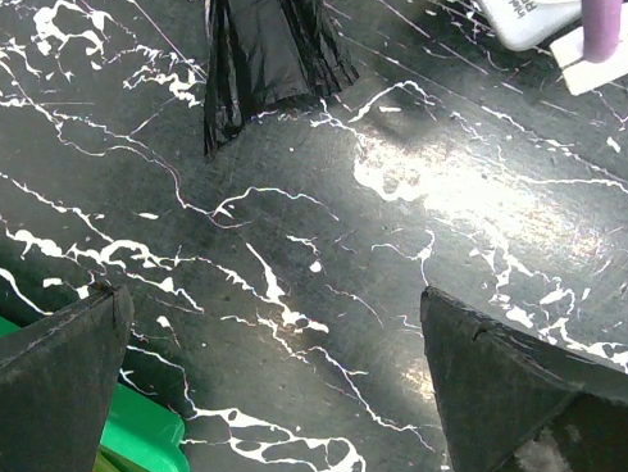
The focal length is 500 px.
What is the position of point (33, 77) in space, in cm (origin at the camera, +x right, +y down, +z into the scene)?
(-15.4, -8.7, 26.2)

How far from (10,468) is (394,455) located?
236 millimetres

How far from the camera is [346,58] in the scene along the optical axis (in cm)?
26.0

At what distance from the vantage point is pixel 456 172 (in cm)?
26.6

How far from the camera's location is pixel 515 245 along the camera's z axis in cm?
26.9

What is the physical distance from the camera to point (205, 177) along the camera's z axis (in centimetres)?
26.7

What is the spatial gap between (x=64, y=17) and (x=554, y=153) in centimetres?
26.9

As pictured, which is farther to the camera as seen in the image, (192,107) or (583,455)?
(192,107)

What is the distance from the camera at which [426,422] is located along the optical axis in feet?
0.92

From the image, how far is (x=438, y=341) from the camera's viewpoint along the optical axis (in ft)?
0.44

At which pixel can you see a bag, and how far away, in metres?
(263, 25), 0.257 metres

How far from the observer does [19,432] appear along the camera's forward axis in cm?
8.6

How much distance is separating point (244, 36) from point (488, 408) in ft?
0.72

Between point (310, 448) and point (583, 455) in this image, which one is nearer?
point (583, 455)

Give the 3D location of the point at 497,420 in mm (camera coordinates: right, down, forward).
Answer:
(37, 37, 103)

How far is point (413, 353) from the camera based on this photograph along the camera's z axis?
27.6 centimetres

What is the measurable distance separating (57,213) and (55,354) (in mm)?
197

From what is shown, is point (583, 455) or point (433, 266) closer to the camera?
point (583, 455)
